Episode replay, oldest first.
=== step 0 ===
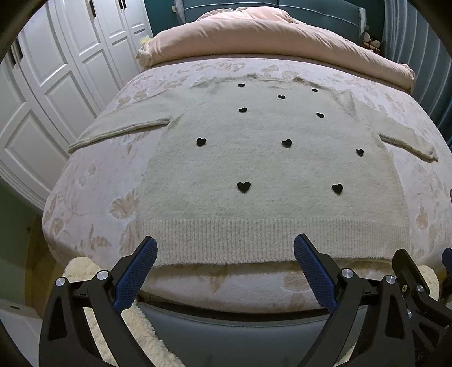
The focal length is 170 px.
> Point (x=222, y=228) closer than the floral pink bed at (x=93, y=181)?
Yes.
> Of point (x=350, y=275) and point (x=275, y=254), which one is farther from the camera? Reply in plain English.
The more distant is point (x=275, y=254).
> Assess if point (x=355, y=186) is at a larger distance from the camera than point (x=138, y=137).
No.
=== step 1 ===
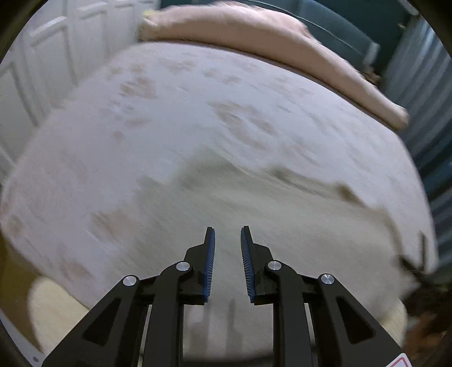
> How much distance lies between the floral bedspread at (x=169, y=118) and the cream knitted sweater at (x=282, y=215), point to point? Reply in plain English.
About 25.4 centimeters.
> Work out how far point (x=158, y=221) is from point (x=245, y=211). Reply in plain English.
It's about 11.8 centimeters.
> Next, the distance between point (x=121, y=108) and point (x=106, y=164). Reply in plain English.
Around 14.4 centimeters.
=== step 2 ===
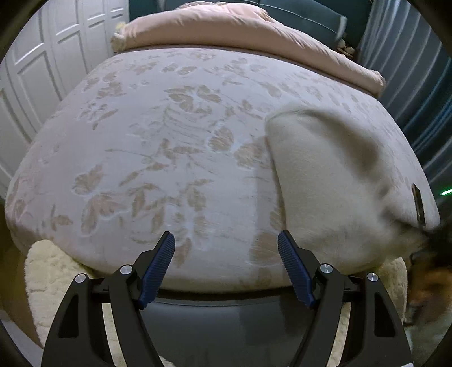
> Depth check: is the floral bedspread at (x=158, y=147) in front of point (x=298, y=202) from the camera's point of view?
No.
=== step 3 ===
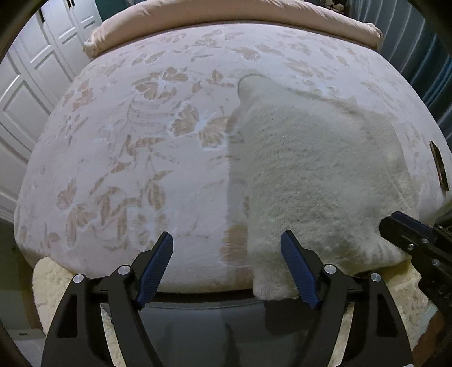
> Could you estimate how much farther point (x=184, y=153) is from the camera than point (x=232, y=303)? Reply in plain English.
6.1 centimeters farther.
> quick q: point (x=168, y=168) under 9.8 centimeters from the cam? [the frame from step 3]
No.
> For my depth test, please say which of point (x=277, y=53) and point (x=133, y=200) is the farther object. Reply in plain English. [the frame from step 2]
Point (x=277, y=53) is further.
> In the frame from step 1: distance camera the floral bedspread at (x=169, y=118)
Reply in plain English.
29.0 centimeters.
